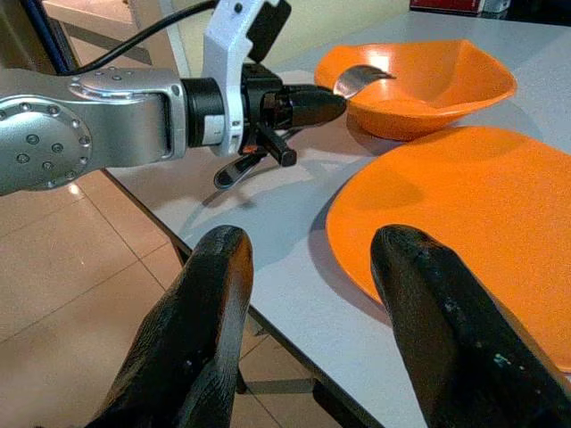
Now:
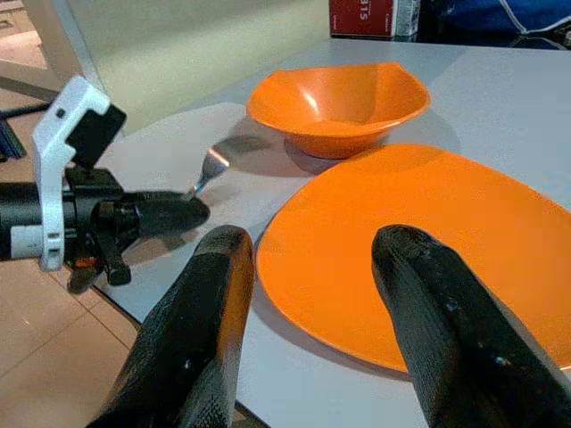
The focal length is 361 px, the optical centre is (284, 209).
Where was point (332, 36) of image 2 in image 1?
[411, 8]
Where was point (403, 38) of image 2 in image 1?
[492, 15]
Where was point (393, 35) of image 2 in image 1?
[481, 10]
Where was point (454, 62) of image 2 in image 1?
[550, 42]
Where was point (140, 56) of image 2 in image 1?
hidden
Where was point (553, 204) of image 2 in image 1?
out of view
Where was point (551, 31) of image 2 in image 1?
out of view
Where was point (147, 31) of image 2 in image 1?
out of view
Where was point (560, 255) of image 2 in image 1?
out of view
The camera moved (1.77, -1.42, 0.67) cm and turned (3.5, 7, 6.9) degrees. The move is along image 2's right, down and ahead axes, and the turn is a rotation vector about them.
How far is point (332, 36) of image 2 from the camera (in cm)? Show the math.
Match in image 1: (411, 8)
Lens distortion: small
Corrected for the turn = (411, 8) rotated by (-3.5, -7, -6.9) degrees = (338, 31)
Parallax in x = 338 - 332 = 6 px, too small to triangulate
Depth by eye ≈ 82.6 cm
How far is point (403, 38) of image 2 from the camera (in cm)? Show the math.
Match in image 1: (492, 15)
Lens distortion: small
Corrected for the turn = (492, 15) rotated by (-3.5, -7, -6.9) degrees = (411, 33)
Parallax in x = 411 - 403 = 8 px, too small to triangulate
Depth by eye ≈ 75.3 cm
